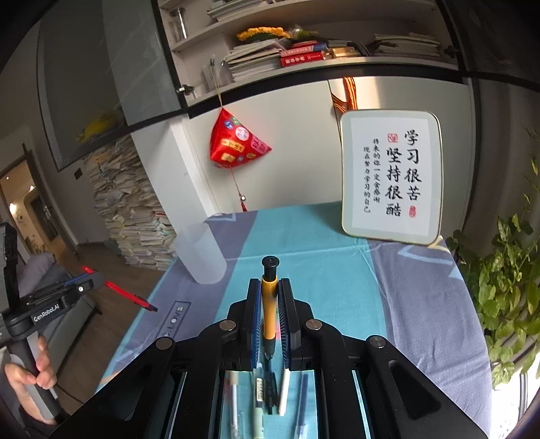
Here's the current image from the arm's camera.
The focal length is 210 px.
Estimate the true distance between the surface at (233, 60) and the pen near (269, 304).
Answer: approximately 77.0 cm
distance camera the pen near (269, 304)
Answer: approximately 11.0 cm
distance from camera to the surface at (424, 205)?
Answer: approximately 28.3 cm
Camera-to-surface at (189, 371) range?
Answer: approximately 4.7 cm
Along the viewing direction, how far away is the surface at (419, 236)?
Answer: approximately 29.6 cm
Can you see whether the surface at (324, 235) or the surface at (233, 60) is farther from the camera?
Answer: the surface at (233, 60)
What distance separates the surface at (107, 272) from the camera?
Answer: approximately 153.4 cm
